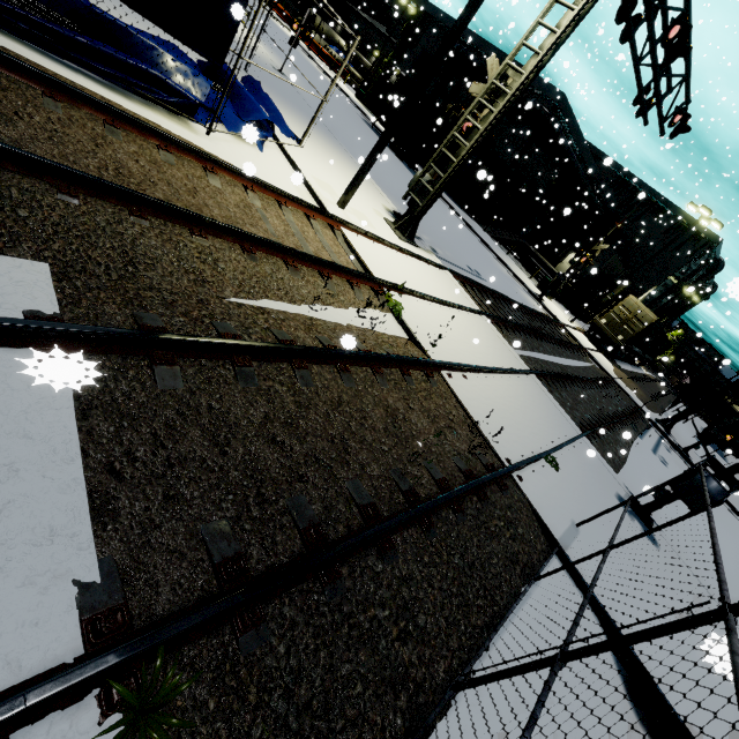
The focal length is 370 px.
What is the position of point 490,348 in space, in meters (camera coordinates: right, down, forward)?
(3.19, -0.56, 9.76)

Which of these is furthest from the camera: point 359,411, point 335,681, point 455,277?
point 455,277

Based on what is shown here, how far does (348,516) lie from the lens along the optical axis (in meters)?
3.33

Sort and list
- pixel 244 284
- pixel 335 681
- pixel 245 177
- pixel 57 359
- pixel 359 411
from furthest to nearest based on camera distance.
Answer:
pixel 245 177, pixel 244 284, pixel 359 411, pixel 335 681, pixel 57 359

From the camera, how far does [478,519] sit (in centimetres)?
455

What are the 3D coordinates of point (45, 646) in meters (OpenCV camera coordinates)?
(-1.50, 1.28, 1.71)

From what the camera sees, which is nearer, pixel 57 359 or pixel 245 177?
pixel 57 359

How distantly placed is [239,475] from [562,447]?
7102 mm

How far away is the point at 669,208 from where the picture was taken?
1861 inches

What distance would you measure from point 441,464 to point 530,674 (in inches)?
87.5

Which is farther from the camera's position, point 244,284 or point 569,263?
point 569,263

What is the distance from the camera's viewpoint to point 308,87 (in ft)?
79.4

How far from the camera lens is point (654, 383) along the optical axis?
42844 mm

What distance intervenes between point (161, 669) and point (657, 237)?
64.1 meters

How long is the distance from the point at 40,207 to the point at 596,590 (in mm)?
7897

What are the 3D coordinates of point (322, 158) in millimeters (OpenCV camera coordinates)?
(-1515, -6826, 11969)

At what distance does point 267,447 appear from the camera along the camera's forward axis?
3.28 metres

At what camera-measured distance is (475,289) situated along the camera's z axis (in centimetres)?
1407

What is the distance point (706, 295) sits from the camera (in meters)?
66.4

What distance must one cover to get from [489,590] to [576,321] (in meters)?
35.8

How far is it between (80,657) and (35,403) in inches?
58.6

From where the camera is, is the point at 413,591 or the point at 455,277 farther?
the point at 455,277

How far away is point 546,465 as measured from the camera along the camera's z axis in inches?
273
